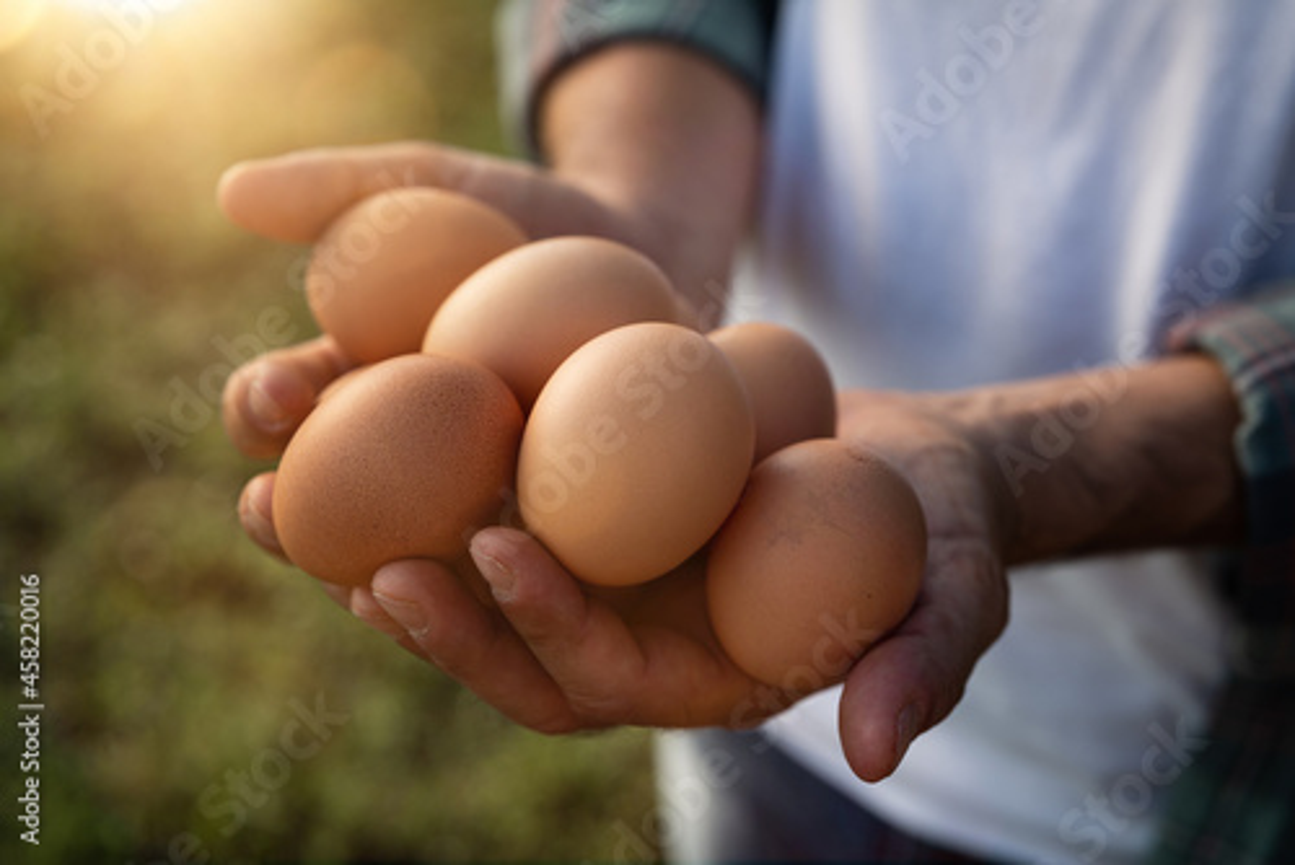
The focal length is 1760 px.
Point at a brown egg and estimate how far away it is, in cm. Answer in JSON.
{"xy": [635, 451], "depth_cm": 34.8}
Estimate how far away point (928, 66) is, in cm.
45.2
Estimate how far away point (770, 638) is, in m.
0.345
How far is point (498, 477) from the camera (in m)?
0.353
